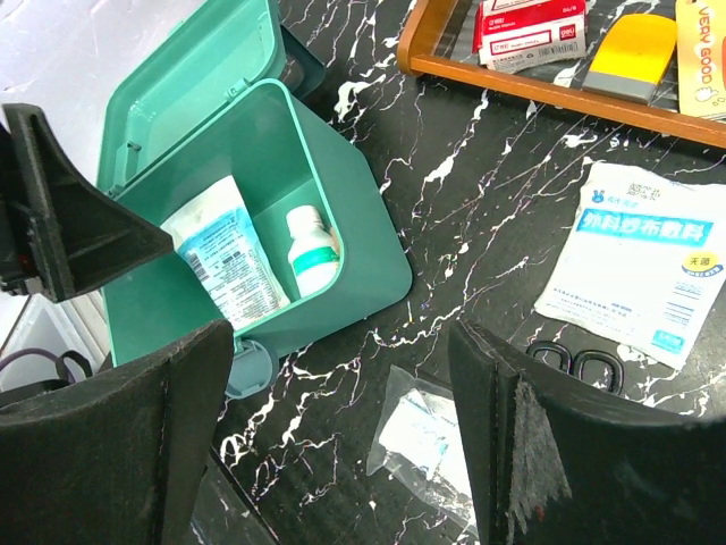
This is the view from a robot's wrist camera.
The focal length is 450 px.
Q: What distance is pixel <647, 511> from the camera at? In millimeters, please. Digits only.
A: 55
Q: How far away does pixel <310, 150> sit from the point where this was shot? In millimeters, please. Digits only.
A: 279
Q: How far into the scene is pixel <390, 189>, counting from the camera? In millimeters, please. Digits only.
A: 384
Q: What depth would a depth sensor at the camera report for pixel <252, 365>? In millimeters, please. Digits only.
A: 298
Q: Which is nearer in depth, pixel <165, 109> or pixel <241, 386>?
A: pixel <241, 386>
